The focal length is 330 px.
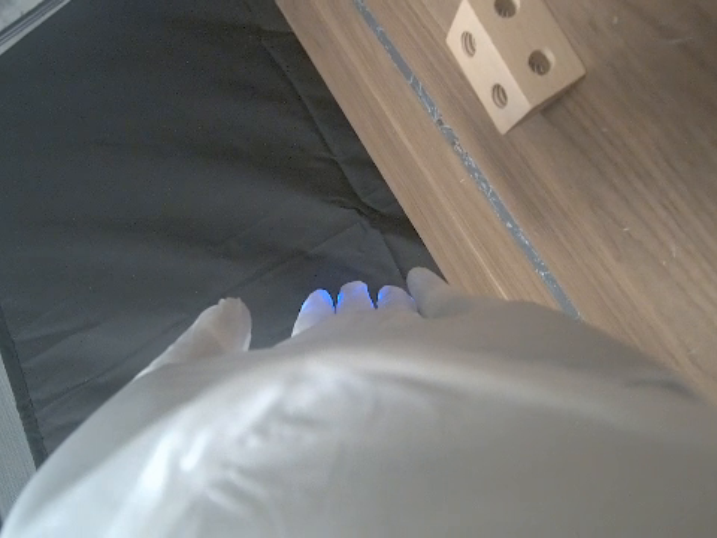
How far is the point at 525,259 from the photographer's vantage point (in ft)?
0.984

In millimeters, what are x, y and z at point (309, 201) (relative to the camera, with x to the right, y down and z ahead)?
(-88, -110, 582)

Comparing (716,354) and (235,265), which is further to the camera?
(235,265)

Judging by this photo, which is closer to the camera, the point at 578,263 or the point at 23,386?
the point at 578,263

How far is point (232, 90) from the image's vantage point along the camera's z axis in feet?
2.054

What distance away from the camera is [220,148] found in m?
0.609

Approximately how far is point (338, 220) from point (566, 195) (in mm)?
393

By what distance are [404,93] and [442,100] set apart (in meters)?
0.071

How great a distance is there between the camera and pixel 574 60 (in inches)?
6.58

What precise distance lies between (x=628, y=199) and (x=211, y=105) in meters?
0.664

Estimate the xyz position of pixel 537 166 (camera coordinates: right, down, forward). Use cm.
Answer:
(11.2, -6.0, 22.8)

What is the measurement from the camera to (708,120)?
0.136 meters

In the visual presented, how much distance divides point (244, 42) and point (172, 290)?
1.526ft

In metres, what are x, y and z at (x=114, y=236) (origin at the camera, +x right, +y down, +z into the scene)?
(-0.476, -0.058, 0.599)

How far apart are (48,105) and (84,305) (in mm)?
427

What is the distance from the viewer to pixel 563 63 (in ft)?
0.548

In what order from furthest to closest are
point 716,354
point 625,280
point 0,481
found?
point 0,481
point 625,280
point 716,354

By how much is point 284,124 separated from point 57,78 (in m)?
0.547

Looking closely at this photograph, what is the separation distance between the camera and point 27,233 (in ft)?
2.020

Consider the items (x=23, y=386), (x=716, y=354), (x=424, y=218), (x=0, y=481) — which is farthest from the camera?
(x=0, y=481)

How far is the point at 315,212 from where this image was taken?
0.578 meters

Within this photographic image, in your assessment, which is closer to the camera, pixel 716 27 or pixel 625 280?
pixel 716 27

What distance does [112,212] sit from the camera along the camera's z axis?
60.7 centimetres
